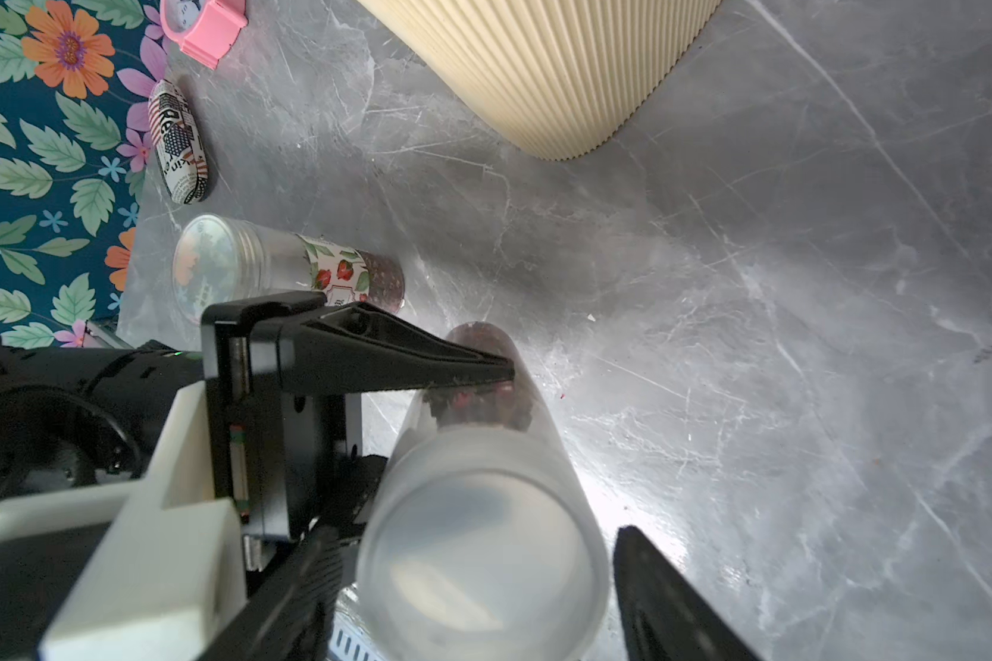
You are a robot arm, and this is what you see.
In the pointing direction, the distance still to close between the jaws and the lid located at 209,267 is 16.6 centimetres.
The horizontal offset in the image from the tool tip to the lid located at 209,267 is 15.6 centimetres left.
